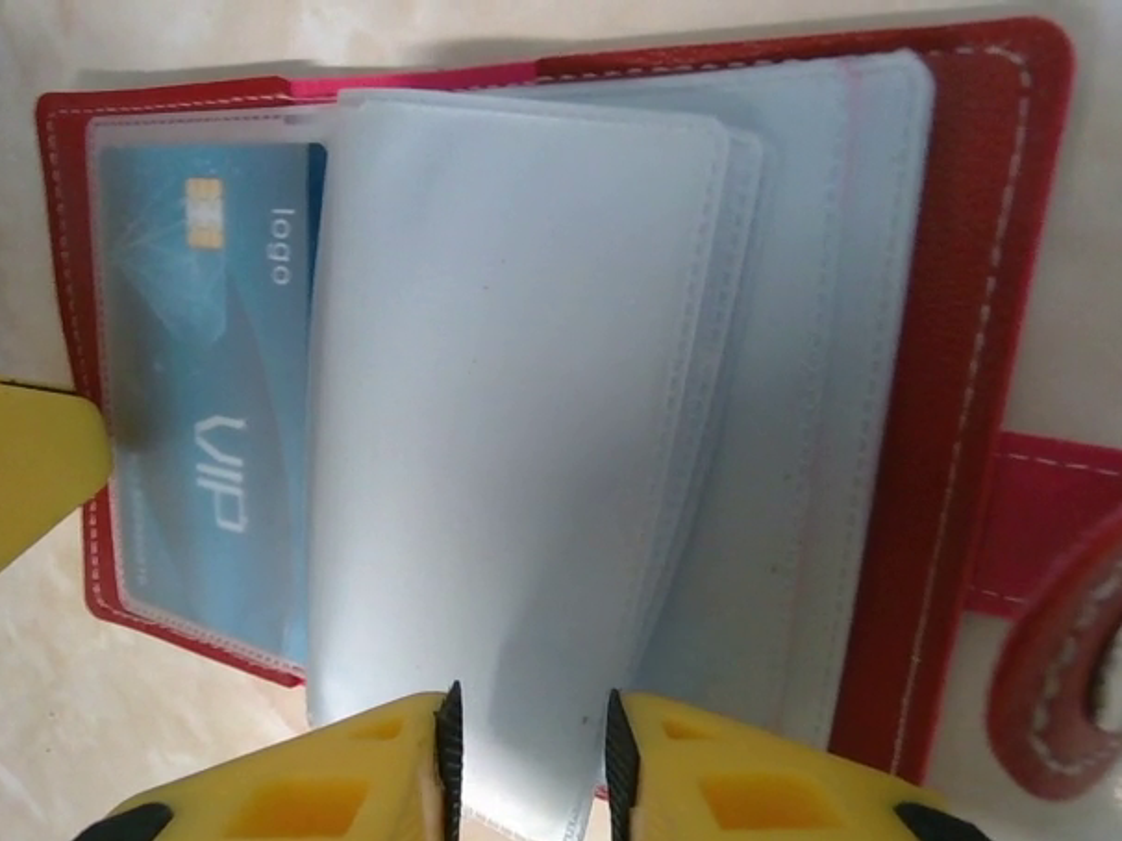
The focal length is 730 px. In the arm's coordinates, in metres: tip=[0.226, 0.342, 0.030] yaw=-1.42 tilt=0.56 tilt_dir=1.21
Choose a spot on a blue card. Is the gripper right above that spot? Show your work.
Blue card: at (206, 226)
Going straight down, the gripper lands at: (548, 713)
Error right in the picture ≈ -0.065 m
Error up in the picture ≈ 0.066 m
Picture right, in the arm's axes = (cos(yaw), sin(yaw)) = (cos(-1.42), sin(-1.42)) = (0.150, -0.989)
Picture up, in the arm's axes = (-sin(yaw), cos(yaw)) = (0.989, 0.150)
Move = error right × picture right + error up × picture up = -0.065 × (0.150, -0.989) + 0.066 × (0.989, 0.150) = (0.056, 0.074) m
Goal = tip + move = (0.226, 0.342) + (0.056, 0.074) = (0.282, 0.416) m
Length of the move = √(0.056² + 0.074²) = 0.093 m
Lined up (within 0.02 m)? 0.093 ≥ 0.02, so no
